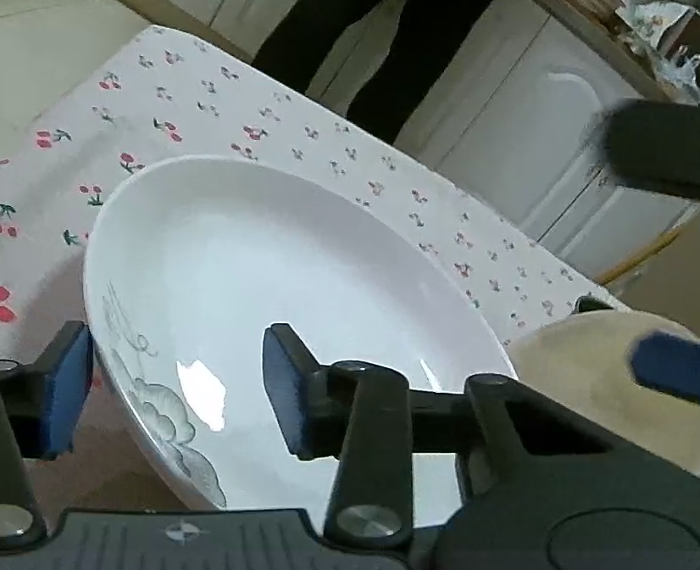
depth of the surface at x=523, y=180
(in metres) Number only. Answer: 1.85
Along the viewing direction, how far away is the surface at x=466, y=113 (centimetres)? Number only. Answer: 180
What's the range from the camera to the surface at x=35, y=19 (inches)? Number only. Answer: 57
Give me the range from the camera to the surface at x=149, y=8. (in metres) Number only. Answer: 1.83
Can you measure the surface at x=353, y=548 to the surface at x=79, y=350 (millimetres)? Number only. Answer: 77
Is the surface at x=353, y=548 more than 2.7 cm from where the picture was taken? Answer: Yep
